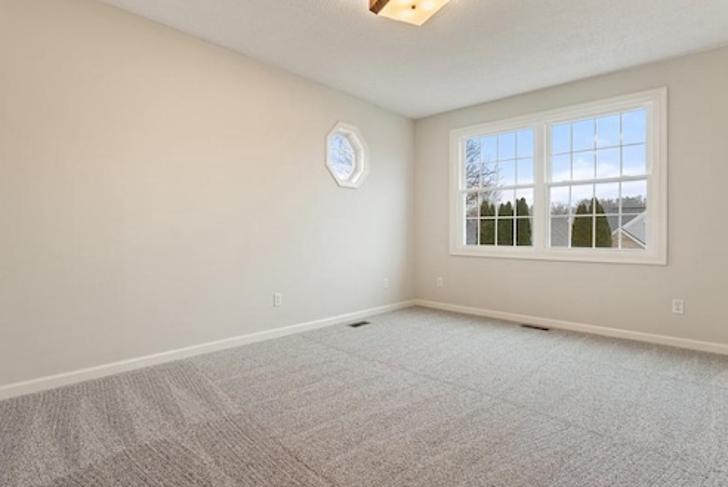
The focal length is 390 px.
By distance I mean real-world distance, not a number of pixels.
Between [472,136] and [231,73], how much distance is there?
3056 millimetres

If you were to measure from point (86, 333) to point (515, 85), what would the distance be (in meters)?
4.53

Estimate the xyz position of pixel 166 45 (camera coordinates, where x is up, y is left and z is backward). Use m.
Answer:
(1.54, 1.54, -2.86)

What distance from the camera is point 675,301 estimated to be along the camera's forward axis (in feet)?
12.3

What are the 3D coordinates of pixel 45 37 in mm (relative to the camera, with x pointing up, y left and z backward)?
(1313, 2038, -2274)

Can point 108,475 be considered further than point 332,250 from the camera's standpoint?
No

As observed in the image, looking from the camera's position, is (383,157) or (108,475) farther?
(383,157)

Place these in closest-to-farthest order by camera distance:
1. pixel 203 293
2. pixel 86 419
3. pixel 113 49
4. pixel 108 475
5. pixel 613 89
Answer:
pixel 108 475 < pixel 86 419 < pixel 113 49 < pixel 203 293 < pixel 613 89

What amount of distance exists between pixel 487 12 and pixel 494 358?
2.61m

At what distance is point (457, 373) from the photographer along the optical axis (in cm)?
288

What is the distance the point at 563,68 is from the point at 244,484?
422cm

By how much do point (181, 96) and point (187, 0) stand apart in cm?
69

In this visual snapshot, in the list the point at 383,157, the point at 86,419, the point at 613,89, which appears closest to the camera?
the point at 86,419

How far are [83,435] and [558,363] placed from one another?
3.19m

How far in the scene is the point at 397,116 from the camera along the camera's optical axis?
519 centimetres

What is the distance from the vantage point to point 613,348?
3572 mm

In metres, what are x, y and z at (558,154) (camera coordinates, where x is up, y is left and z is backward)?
(0.97, -2.08, -4.41)

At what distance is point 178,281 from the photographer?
297 centimetres

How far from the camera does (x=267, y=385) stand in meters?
2.55

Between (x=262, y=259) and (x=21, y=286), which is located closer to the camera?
(x=21, y=286)

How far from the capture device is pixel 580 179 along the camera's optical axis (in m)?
4.28

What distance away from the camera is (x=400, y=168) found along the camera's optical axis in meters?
5.24

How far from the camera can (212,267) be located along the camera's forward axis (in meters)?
3.18
